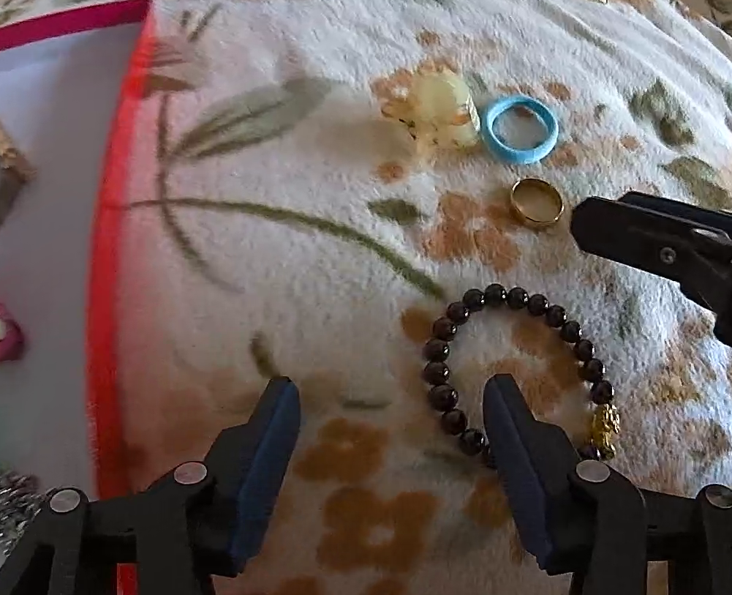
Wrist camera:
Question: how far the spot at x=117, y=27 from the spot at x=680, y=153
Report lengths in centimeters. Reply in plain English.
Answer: It's about 31.3 cm.

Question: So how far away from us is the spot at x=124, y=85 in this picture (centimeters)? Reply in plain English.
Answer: 13.9 cm, roughly.

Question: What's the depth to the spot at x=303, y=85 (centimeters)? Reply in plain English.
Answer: Looks like 18.2 cm.

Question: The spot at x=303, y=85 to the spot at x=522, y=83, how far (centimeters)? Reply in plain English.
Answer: About 11.0 cm apart.

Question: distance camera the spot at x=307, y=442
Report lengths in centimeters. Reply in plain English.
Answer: 12.2 cm or so.

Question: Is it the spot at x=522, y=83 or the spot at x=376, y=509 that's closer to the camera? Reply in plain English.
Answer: Going with the spot at x=376, y=509.

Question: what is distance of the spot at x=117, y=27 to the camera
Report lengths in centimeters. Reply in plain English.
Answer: About 17.5 cm.

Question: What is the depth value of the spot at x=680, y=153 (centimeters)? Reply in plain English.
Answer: Around 19.9 cm.

